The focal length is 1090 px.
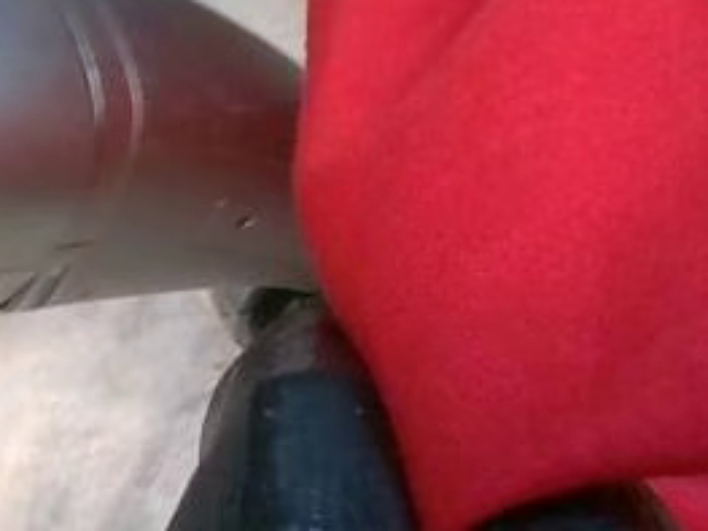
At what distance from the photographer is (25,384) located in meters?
0.839

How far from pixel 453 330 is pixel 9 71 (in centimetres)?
18.7

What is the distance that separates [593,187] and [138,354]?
0.772 metres

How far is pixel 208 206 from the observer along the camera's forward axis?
0.285m

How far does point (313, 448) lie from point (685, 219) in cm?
2.5

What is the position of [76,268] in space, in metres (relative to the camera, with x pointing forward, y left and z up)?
(0.269, 0.070, -0.001)

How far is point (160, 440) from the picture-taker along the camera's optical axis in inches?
30.91

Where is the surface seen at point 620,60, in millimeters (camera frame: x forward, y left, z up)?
(71, -16, 13)

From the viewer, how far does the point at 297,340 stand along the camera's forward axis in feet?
0.220

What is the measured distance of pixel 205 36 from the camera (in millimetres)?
283

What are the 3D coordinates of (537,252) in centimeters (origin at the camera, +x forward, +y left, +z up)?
(6.3, -1.0, 0.1)

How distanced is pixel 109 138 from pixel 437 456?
0.661 ft

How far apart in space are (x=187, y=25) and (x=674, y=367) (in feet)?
0.777

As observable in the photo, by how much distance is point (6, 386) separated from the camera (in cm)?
84.4

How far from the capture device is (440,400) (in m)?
0.061

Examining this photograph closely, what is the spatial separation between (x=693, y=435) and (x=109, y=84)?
20.8 cm

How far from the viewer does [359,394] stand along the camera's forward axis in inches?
2.47

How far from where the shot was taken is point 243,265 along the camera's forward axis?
1.045 ft
